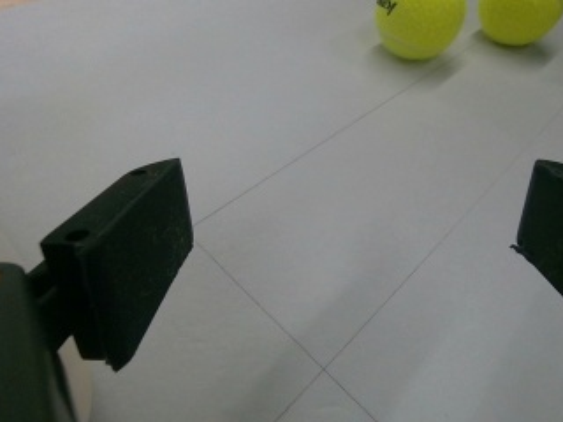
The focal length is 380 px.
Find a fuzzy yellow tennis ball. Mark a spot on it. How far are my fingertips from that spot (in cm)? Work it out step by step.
Where the fingertips would meet: pixel (347, 194), depth: about 10.8 cm
Fuzzy yellow tennis ball: pixel (419, 23), depth: about 26.2 cm
Forward = object depth - fingertip depth = 26.2 - 10.8 = 15.4 cm
Right of the fingertips: about 5.7 cm
Down from the fingertips: about -12.5 cm
Distance = sqrt(forward^2 + right^2 + down^2) = sqrt(15.4^2 + 5.7^2 + (-12.5)^2) = 20.6 cm
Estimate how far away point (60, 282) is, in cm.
6.3
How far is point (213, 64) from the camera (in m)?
0.281
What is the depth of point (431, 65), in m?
0.302
